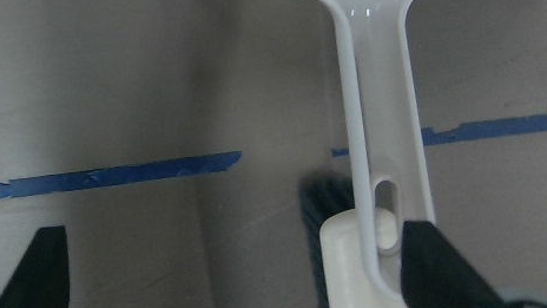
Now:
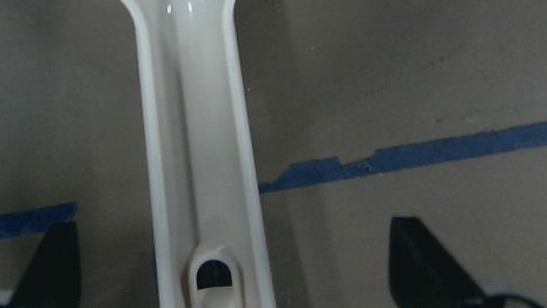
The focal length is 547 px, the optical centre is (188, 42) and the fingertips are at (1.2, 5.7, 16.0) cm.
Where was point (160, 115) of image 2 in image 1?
[356, 86]
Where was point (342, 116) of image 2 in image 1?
[437, 97]
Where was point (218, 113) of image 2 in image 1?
[391, 87]
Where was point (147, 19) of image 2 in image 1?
[347, 22]
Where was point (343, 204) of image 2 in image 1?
[434, 162]
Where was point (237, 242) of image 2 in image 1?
[398, 172]
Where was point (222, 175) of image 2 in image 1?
[392, 127]
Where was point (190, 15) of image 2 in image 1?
[372, 21]
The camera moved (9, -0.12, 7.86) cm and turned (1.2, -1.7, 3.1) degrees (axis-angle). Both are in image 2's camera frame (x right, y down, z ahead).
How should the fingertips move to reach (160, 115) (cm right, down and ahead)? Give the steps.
Match in image 1: (356, 86)
Lens distortion: small
Without the rotation = (356, 86) rotated by (-1.2, 1.7, -3.1) degrees = (377, 88)
Parallax in x = 377 - 160 = 217 px
Pixels from centre = 377 - 188 = 189 px
Depth = (focal length * move right - pixels from centre * move ahead) / parallax = (547 * 9 - 189 * 7.86) / 217 = (4923 - 1485.54) / 217 = 3437.46 / 217 = 15.8 cm
Right of the camera = (x - centre x) * depth / focal length = (160 - 188) * 15.8 / 547 = -0.8 cm
Down from the camera = (y - centre y) * depth / focal length = (115 - 42) * 15.8 / 547 = 2.1 cm
Offset = (right, down, depth) - fingertips = (-0.8, 2.1, 15.8) - (1.2, 5.7, 16.0) = (-2.0, -3.6, -0.2) cm
Between the fingers? no
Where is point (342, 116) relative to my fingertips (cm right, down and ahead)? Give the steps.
Match in image 1: (437, 97)
Lens distortion: small
Without the rotation = (437, 97) rotated by (-1.2, 1.7, -3.1) degrees = (460, 95)
Parallax in x = 460 - 342 = 118 px
Pixels from centre = 460 - 188 = 272 px
Depth = (focal length * move right - pixels from centre * move ahead) / parallax = (547 * 9 - 272 * 7.86) / 118 = (4923 - 2137.92) / 118 = 2785.08 / 118 = 23.6 cm
Right of the camera = (x - centre x) * depth / focal length = (342 - 188) * 23.6 / 547 = 6.6 cm
Down from the camera = (y - centre y) * depth / focal length = (116 - 42) * 23.6 / 547 = 3.2 cm
Offset = (right, down, depth) - fingertips = (6.6, 3.2, 23.6) - (1.2, 5.7, 16.0) = (5.4, -2.5, 7.6) cm
Between the fingers? no
